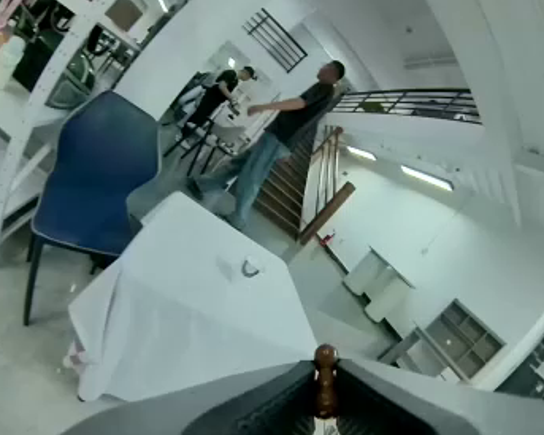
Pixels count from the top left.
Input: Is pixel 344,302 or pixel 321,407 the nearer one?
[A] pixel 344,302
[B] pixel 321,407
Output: B
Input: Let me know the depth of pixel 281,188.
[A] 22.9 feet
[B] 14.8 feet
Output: B
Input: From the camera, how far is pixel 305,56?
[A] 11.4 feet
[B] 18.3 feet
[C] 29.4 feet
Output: B
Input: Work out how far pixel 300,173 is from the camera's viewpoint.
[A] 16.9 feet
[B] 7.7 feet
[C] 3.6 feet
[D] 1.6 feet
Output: A
